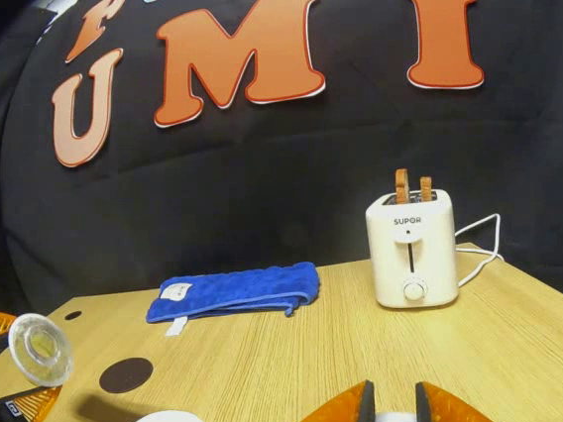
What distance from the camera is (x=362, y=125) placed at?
62.0 centimetres

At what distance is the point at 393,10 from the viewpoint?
20.99 inches

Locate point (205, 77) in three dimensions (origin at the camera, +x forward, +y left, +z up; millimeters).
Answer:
(650, 193, 333)

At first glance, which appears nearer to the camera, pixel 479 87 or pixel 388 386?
pixel 388 386

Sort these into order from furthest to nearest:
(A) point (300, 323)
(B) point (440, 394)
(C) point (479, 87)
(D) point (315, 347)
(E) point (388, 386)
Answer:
(C) point (479, 87) > (A) point (300, 323) > (D) point (315, 347) > (E) point (388, 386) > (B) point (440, 394)

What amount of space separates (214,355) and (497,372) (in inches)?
14.62

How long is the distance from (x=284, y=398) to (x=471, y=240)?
58.6 cm

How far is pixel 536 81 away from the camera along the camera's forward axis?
484mm

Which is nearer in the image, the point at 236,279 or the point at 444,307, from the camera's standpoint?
the point at 444,307

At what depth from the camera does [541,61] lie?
46.1cm

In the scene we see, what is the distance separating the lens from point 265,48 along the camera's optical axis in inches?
24.08

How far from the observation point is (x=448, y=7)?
490mm

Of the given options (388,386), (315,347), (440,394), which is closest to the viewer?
(440,394)

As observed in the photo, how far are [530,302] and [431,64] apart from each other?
1.802 feet

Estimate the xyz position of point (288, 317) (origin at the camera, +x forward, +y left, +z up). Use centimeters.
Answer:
(50.3, -0.5, -19.7)

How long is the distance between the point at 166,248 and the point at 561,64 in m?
1.036

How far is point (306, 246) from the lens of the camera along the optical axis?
71.1 cm

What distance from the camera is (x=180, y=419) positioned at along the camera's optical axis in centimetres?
18.9

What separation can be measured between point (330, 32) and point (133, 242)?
0.712 m

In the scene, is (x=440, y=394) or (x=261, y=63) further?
(x=261, y=63)

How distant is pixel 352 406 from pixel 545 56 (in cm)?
79.7

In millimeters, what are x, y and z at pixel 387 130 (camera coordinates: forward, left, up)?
(612, -205, 193)

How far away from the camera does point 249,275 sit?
67.1 cm
